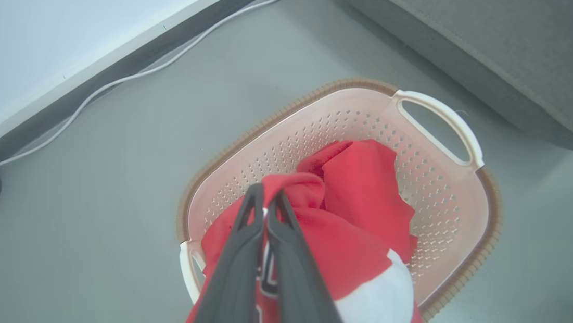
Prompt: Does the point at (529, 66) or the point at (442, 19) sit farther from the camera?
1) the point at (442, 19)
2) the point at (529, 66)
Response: 1

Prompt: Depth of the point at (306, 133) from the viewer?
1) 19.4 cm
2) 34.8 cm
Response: 2

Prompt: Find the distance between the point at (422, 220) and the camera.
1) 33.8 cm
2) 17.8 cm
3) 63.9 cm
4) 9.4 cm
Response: 1

